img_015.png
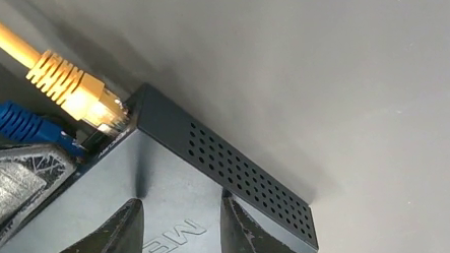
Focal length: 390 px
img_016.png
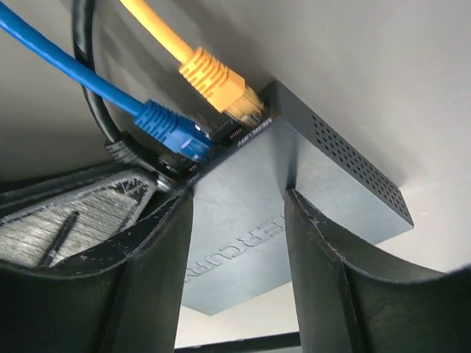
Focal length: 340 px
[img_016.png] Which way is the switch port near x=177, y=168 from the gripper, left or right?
Left.
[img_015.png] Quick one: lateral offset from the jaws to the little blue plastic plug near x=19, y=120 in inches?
Left: 2.4 inches.
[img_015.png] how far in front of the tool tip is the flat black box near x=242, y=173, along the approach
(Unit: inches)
0.6 inches.
